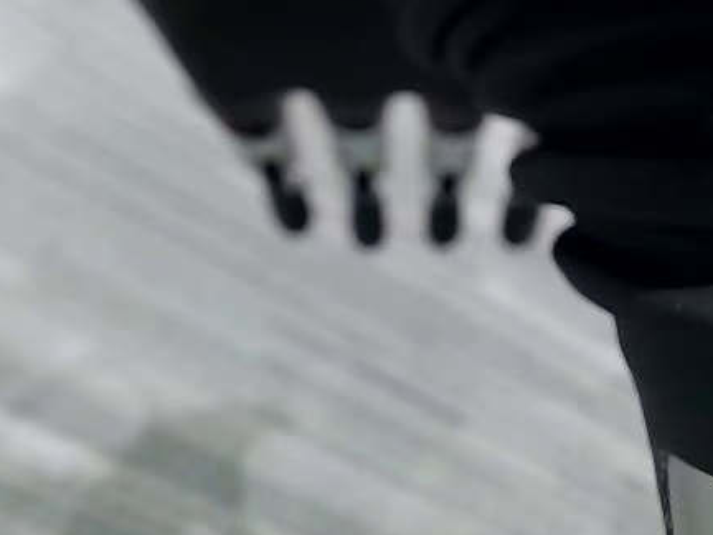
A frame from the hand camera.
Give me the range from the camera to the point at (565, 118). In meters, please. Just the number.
0.08
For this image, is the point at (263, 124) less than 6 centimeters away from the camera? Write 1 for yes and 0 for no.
0
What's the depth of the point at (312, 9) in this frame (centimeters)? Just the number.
10
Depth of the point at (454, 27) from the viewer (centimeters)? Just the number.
8
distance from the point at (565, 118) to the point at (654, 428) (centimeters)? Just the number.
6
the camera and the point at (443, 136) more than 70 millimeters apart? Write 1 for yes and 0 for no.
1
